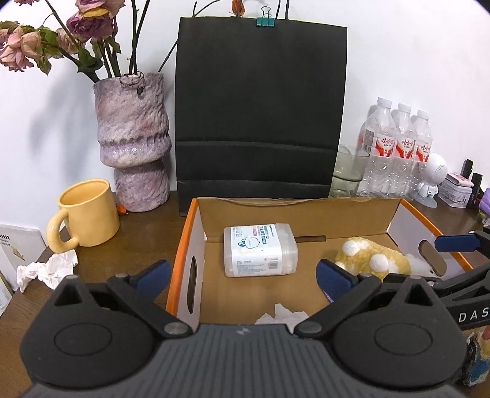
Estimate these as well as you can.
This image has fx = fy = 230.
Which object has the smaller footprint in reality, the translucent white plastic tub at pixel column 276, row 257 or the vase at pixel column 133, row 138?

translucent white plastic tub

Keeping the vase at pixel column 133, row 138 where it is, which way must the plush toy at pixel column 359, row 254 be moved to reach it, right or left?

left

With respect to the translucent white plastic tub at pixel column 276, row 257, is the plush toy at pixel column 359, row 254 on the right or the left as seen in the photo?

right

